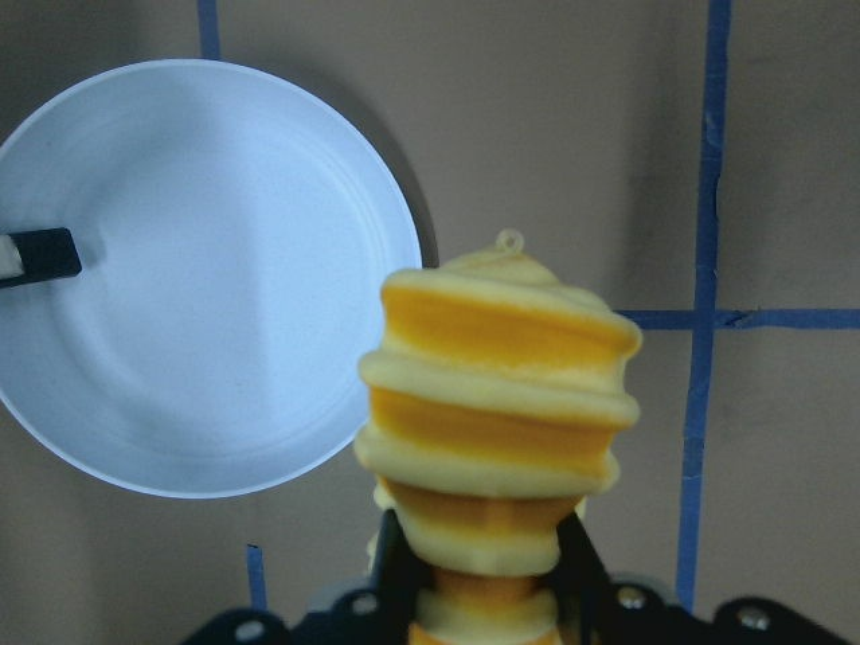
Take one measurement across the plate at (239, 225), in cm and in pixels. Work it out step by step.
Real size ≈ 21.2 cm
Edges: (210, 61), (210, 496)
Apparent size = 496 - 61 = 435 px
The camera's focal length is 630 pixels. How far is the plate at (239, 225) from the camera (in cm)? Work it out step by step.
Distance from the camera = focal length * real size / apparent size = 630 * 21.2 / 435 = 30.7 cm
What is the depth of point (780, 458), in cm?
32.0
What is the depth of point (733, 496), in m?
0.328
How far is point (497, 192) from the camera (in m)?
0.310
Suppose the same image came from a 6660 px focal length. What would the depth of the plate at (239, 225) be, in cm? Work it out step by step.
Distance from the camera = focal length * real size / apparent size = 6660 * 21.2 / 435 = 324.6 cm
